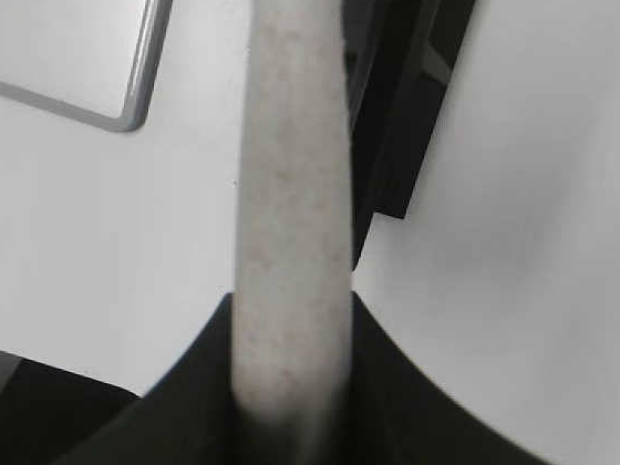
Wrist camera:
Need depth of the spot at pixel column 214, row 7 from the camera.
28.9 cm
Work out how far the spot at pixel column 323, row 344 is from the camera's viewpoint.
8.5 cm
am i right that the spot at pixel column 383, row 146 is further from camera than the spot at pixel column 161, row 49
No
